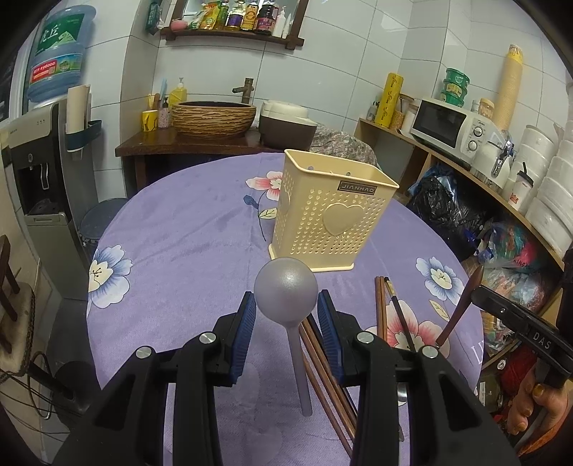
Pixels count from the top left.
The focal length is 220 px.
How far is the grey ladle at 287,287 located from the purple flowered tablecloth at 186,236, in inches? 10.2 inches
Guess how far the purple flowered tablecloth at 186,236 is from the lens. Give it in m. 0.318 meters
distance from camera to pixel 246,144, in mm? 790 millimeters
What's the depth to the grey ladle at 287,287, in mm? 113 millimeters
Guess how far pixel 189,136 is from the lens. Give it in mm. 778 millimeters
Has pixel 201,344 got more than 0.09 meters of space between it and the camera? Nope
